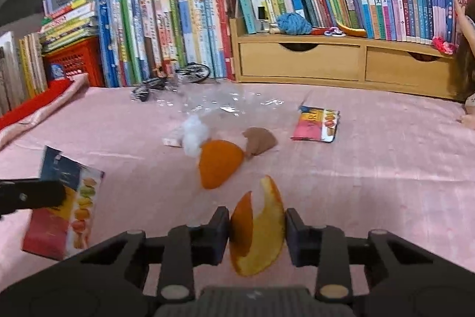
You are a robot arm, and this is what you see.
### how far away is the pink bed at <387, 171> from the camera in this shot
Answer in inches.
10.1 inches

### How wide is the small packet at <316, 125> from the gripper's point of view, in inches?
1.9 inches

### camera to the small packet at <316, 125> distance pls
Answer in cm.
32.3 centimetres

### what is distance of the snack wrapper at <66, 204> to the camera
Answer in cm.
17.0 centimetres

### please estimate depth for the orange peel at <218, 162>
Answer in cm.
27.0 centimetres

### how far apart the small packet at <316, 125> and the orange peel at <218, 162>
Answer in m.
0.128 metres

